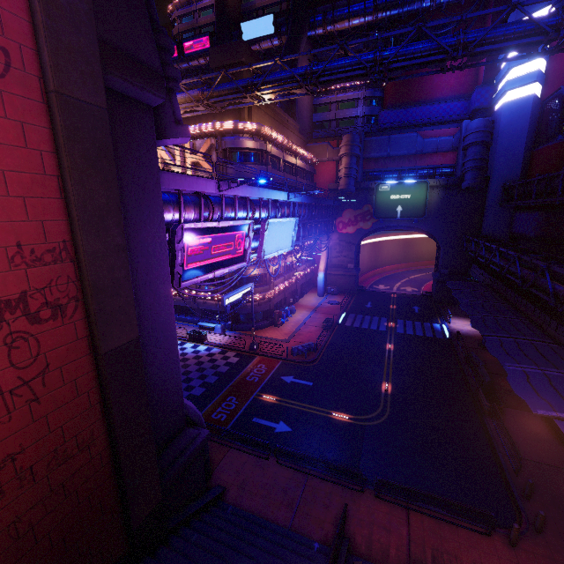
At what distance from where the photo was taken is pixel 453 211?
137 feet

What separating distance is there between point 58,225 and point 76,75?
3436 mm

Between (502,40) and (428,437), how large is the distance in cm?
2519

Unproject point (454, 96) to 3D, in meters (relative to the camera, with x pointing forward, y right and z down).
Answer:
(46.97, 28.69, -30.90)

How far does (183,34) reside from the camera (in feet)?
203

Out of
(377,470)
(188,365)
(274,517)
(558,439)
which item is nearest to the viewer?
(274,517)

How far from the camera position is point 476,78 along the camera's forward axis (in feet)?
149

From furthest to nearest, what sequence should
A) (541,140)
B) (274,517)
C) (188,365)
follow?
1. (541,140)
2. (188,365)
3. (274,517)

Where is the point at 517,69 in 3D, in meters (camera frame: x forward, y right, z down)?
(34.97, 29.23, -26.39)

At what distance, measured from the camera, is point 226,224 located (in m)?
15.7

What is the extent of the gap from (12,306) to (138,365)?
3664mm

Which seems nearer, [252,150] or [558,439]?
[558,439]

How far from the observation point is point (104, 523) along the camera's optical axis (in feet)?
27.5

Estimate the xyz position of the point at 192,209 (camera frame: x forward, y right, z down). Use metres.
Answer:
(14.26, -4.52, -3.68)

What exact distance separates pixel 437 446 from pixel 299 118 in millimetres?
49537

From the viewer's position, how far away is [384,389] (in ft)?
75.9

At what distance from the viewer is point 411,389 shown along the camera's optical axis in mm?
23219

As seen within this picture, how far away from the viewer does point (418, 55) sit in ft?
61.9

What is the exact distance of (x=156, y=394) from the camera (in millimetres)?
11055

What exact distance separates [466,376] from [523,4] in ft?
84.8

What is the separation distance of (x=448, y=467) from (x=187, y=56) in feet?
242

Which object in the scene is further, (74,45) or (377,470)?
(377,470)

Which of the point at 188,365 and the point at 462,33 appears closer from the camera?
the point at 462,33
